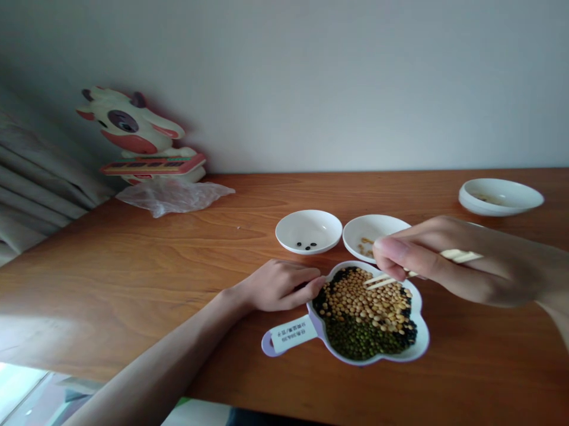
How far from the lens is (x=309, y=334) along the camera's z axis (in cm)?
20.8

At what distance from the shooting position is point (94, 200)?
60.6 cm

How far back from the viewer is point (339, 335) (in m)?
0.21

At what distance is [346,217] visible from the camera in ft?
1.31

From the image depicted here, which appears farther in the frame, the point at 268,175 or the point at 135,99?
the point at 268,175

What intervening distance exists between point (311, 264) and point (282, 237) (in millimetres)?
83

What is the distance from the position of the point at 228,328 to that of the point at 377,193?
442mm

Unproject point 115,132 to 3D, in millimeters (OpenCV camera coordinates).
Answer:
(-413, -267, 507)

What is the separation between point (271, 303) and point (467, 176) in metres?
0.58

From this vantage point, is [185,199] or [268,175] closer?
[185,199]

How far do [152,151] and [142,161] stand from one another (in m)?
0.06

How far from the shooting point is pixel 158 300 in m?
0.32

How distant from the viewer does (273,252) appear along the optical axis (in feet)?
1.16

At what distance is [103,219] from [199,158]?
0.34m

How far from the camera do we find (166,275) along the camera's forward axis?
14.09 inches

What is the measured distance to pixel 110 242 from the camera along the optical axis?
481 millimetres

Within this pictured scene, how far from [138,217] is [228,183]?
0.26 metres

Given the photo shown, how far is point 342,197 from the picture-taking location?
44.9 centimetres

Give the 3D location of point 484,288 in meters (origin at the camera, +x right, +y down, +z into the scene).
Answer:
(0.113, 0.057, 0.091)

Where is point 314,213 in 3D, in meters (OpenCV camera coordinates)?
(0.057, 0.001, 0.340)
